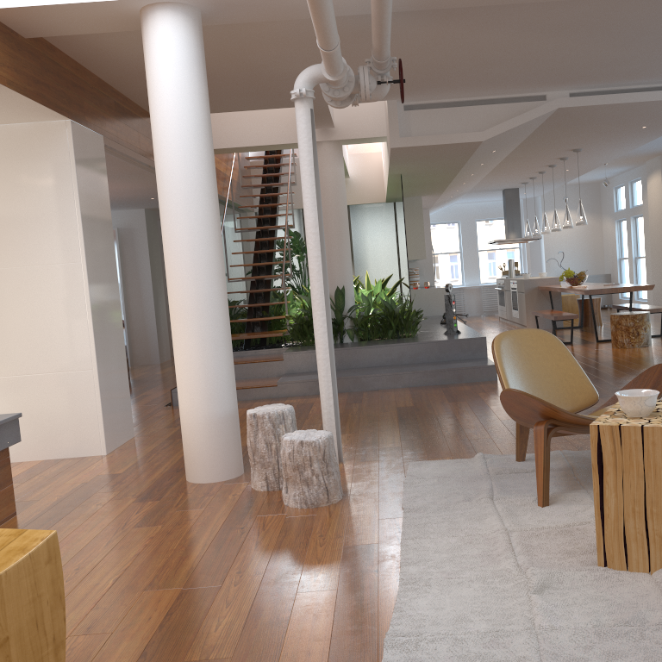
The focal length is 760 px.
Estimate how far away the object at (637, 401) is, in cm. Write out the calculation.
Endpoints: (615, 394), (658, 394)
Real span ≈ 15.6 cm
Span in pixels = 658 - 615 = 43 px
Depth = focal length * real span / span in pixels = 760 * 15.6 / 43 = 275.7 cm
